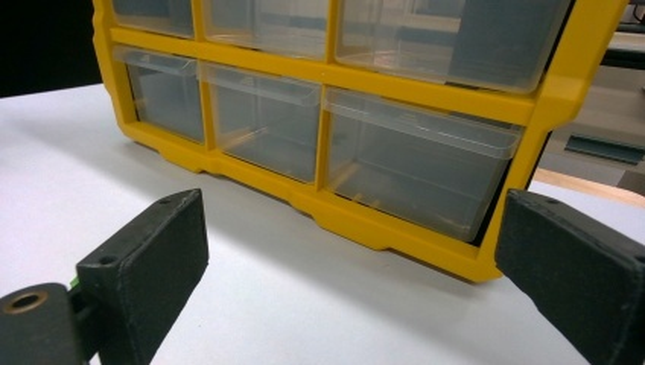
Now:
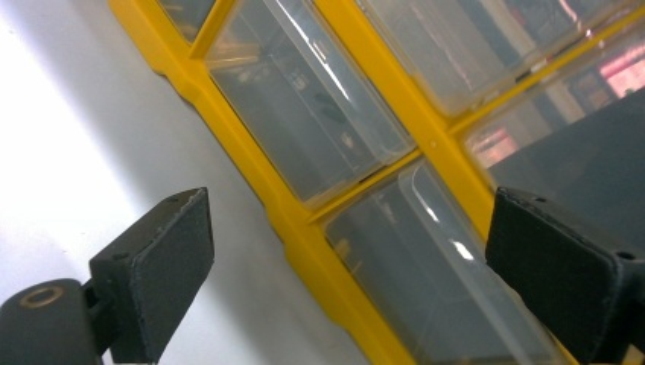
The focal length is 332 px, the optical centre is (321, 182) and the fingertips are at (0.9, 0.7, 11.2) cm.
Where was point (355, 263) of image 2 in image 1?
[372, 201]
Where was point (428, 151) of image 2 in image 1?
[323, 80]
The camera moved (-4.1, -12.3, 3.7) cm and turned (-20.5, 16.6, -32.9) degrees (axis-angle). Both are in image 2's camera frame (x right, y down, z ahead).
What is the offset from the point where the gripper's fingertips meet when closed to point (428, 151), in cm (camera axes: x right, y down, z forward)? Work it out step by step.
Same point in image 1: (323, 80)
Lens distortion: small
Corrected for the turn = (323, 80) rotated by (20.5, -16.6, 32.9) degrees = (327, -77)
Parallax in y = -77 - 151 = -228 px
Pixels from centre = -77 - 182 = -259 px
Depth = (focal length * move down - pixels from centre * move ahead) / parallax = (332 * (-12.3) - (-259) * 3.7) / (-228) = (-4083.6 - (-958.3)) / (-228) = -3125.3 / (-228) = 13.7 cm
Right of the camera = (x - centre x) * depth / focal length = (428 - 321) * 13.7 / 332 = 4.4 cm
Down from the camera = (y - centre y) * depth / focal length = (151 - 182) * 13.7 / 332 = -1.3 cm
From the fingertips = (right, down, depth) - fingertips = (4.4, -1.3, 13.7) - (0.9, 0.7, 11.2) = (3.5, -2.0, 2.5) cm
Is that point where the fingertips would close? no
